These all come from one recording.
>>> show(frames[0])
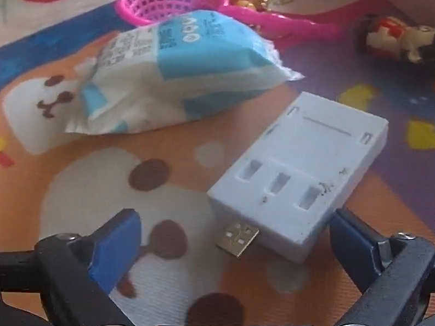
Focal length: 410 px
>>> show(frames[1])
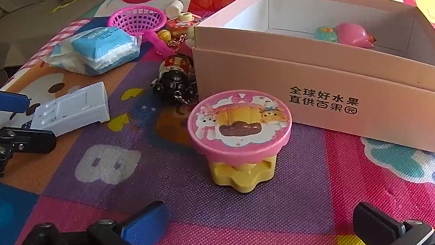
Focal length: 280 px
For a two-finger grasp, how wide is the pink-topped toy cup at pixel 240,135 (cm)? 5.2 cm
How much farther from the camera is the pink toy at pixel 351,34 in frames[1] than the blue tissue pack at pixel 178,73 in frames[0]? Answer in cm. 8.1 cm
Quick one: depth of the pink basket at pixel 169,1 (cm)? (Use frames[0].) 32.3 cm
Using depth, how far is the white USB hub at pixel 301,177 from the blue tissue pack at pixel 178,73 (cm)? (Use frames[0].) 9.0 cm
